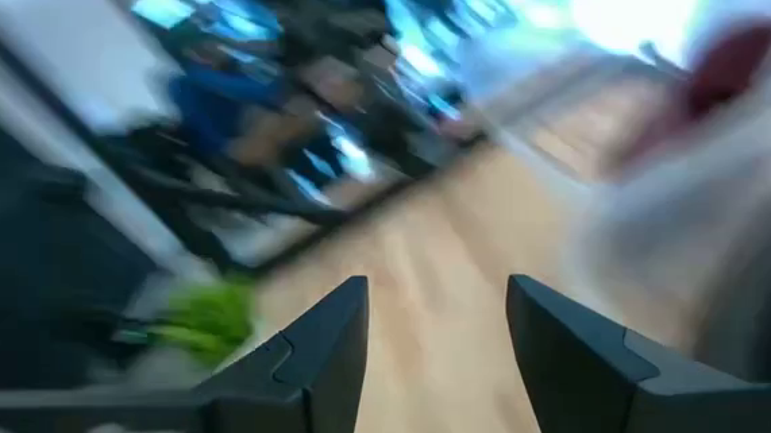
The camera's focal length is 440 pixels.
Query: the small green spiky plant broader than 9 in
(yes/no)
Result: No.
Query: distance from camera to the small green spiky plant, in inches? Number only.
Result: 18.9
